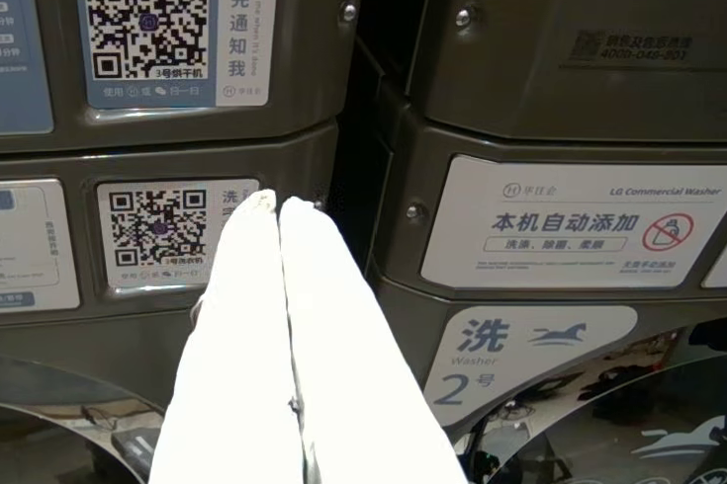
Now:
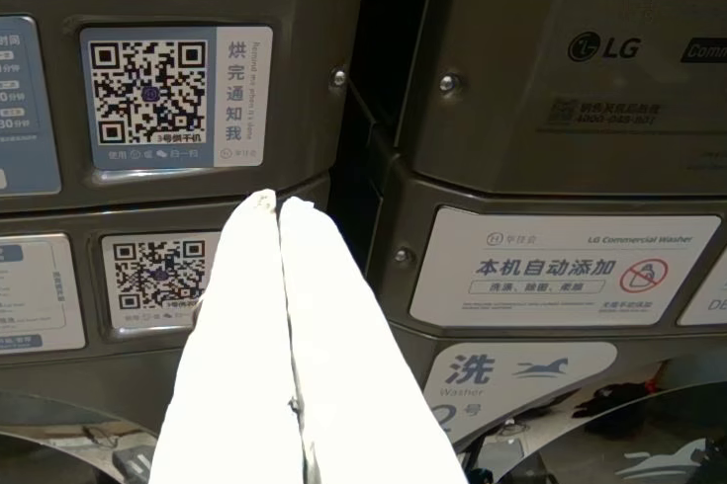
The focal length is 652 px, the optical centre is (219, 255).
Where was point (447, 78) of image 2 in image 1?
[463, 12]
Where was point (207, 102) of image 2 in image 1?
[209, 32]
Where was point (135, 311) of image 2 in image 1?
[132, 268]
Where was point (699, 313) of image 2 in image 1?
[725, 274]
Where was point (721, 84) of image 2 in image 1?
out of view
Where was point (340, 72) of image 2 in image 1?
[350, 6]
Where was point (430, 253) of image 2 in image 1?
[443, 207]
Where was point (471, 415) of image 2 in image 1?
[483, 386]
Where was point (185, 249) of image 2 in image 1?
[185, 199]
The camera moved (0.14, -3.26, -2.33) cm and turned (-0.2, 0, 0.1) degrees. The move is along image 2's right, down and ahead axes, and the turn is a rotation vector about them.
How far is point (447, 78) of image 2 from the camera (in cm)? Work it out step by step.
In image 1: (463, 12)
Lens distortion: small
With the camera's turn undone = (463, 12) rotated by (0.2, 0, -0.1) degrees = (463, 9)
Disparity in y = 9 - 78 = -69 px
Pixels from centre = 9 - 255 = -246 px
Depth = (focal length * move down - pixels from centre * move ahead) / disparity = (652 * (-3.26) - (-246) * (-2.33)) / (-69) = (-2125.52 - 573.18) / (-69) = -2698.7 / (-69) = 39.1 cm
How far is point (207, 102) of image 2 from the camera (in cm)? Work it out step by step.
In image 1: (209, 32)
Lens distortion: small
With the camera's turn undone = (209, 32) rotated by (0.2, 0, -0.1) degrees = (209, 29)
Disparity in y = 29 - 102 = -73 px
Pixels from centre = 29 - 255 = -226 px
Depth = (focal length * move down - pixels from centre * move ahead) / disparity = (652 * (-3.26) - (-226) * (-2.33)) / (-73) = (-2125.52 - 526.58) / (-73) = -2652.1 / (-73) = 36.3 cm
